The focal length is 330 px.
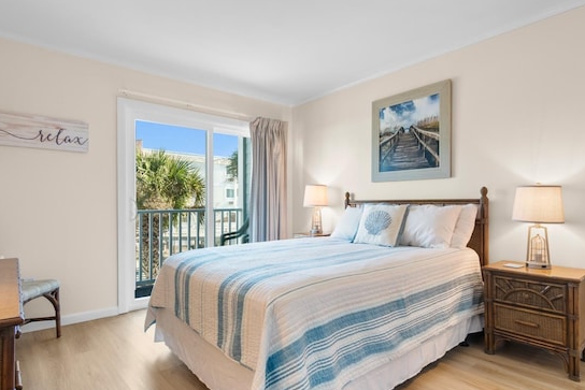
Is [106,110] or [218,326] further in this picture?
[106,110]

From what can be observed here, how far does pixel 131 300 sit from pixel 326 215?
7.92 feet

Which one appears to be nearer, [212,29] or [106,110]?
[212,29]

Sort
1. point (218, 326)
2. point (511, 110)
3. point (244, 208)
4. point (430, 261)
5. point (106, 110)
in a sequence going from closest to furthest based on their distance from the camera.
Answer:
point (218, 326) < point (430, 261) < point (511, 110) < point (106, 110) < point (244, 208)

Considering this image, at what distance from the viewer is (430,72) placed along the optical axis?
10.5ft

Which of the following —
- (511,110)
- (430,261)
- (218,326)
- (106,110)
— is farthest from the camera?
(106,110)

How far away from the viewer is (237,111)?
4.30 metres

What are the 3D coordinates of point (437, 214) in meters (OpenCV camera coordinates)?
(1.24, 0.17, 2.78)

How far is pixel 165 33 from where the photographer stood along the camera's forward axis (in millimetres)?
2896

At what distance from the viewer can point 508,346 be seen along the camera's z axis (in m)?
2.47

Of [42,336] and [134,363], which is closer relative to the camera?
[134,363]

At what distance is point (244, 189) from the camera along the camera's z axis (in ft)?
14.9

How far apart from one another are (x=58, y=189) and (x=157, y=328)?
164 centimetres

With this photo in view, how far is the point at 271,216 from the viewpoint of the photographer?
4.45 meters

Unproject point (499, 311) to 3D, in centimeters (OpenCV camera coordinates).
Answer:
(149, 83, 230)

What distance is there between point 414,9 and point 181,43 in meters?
1.99

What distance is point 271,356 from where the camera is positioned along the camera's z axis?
53.5 inches

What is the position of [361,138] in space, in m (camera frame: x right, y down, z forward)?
(0.81, -0.66, 3.85)

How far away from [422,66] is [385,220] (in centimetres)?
161

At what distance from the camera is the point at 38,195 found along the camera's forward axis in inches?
119

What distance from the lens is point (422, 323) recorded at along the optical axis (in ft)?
6.53

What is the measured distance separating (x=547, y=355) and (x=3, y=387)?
3.06 m

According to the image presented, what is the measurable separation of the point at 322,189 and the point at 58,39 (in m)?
2.94
